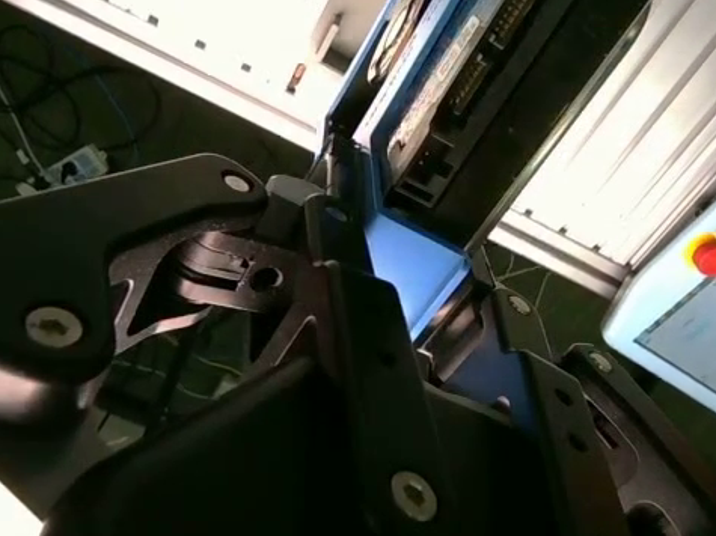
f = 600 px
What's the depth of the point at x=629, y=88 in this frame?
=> 0.482 m
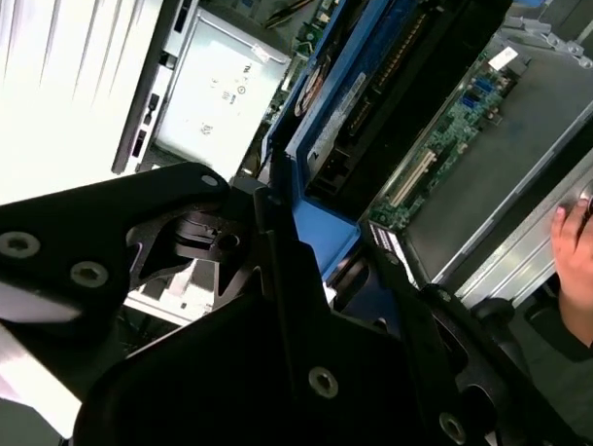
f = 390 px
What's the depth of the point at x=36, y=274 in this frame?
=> 0.061 m
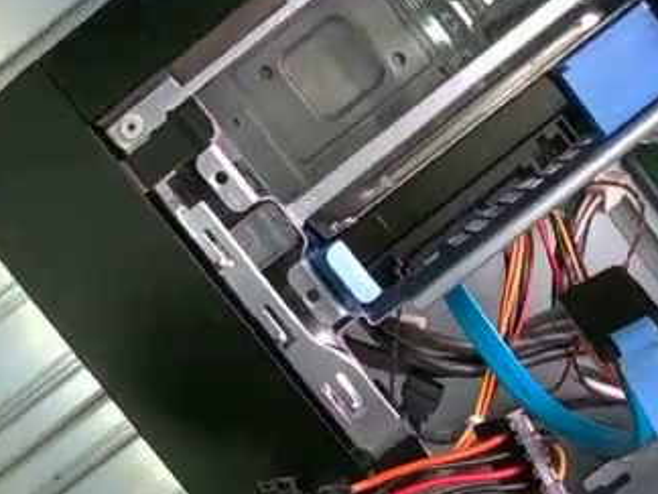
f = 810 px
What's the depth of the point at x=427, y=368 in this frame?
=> 0.293 m
